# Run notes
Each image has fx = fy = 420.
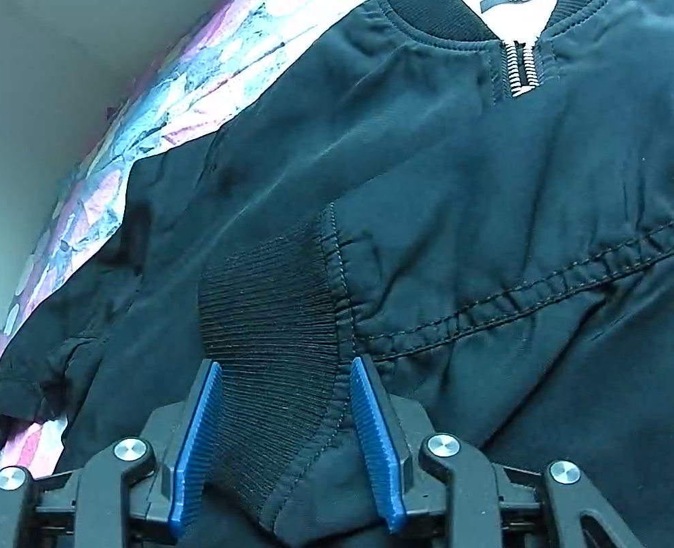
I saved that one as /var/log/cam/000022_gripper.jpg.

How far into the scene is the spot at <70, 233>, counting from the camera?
Roughly 555 mm.
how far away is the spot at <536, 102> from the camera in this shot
Roughly 130 mm.
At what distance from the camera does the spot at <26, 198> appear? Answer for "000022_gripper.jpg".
Roughly 866 mm.
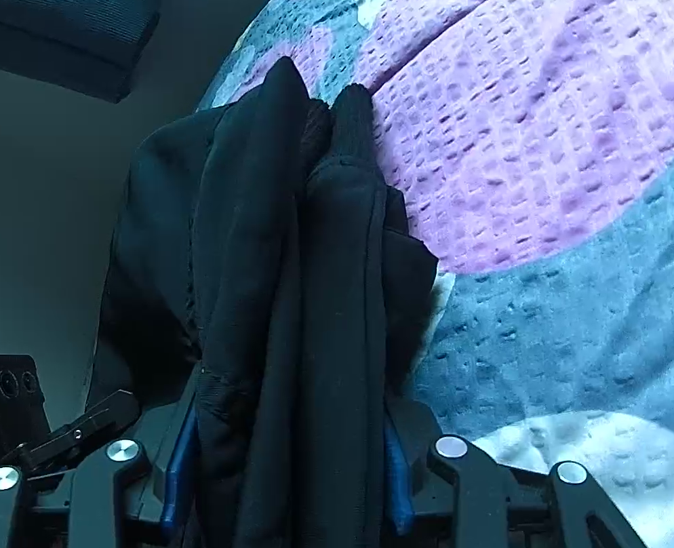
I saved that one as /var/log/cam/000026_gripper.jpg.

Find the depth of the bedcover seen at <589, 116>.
Roughly 86 mm.
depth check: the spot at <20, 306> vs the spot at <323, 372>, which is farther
The spot at <20, 306>.
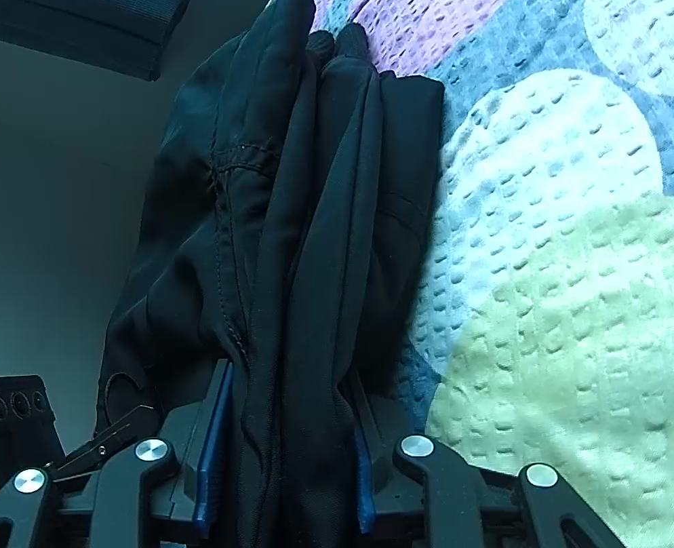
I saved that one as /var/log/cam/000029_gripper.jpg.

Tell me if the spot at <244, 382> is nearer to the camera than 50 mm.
No.
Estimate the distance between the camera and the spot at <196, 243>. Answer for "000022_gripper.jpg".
Roughly 241 mm.
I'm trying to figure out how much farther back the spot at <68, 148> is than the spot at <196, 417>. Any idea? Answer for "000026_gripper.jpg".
Roughly 837 mm.
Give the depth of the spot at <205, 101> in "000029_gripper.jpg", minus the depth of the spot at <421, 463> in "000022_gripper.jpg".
133 mm.
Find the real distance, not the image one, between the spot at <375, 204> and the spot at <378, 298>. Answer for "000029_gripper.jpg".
Roughly 29 mm.
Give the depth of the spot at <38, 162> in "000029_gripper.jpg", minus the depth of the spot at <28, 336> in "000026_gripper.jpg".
148 mm.
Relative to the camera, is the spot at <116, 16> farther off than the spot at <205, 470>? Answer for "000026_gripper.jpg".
Yes.
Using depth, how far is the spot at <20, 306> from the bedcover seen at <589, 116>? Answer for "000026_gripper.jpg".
Roughly 1300 mm.
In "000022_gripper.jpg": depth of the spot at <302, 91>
Roughly 233 mm.
